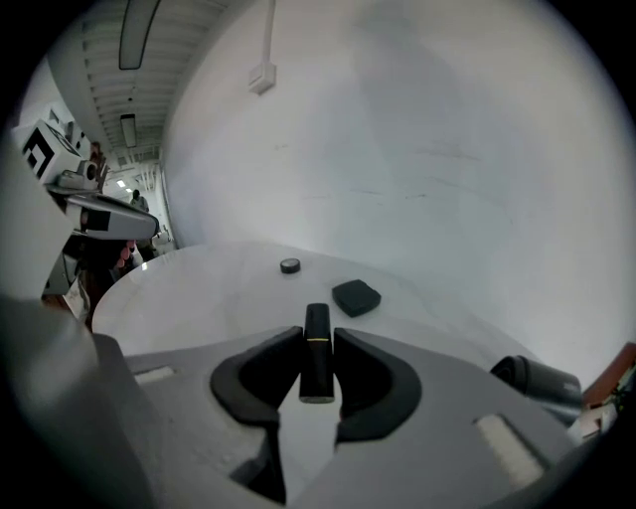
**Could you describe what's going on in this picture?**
A gripper with black fingers holds a slim black tube with a thin gold band over a pale, rounded table. Further back on the table sit a small round item and a dark, squarish one, in front of a plain wall. To the left, the view opens onto a cluttered room with equipment and ceiling lights.

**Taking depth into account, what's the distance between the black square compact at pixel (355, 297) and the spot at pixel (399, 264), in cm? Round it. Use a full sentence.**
The black square compact at pixel (355, 297) and the spot at pixel (399, 264) sit about 16cm from each other.

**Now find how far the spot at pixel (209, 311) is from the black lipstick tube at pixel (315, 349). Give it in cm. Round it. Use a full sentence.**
The estimated distance from the spot at pixel (209, 311) to the black lipstick tube at pixel (315, 349) is 25cm.

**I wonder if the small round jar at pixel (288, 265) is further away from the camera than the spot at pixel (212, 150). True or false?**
False

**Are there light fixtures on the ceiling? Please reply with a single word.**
Yes

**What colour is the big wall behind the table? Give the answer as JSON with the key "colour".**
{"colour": "white"}

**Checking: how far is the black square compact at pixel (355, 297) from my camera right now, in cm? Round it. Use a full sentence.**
Along the camera's viewing axis, the black square compact at pixel (355, 297) is 24cm out.

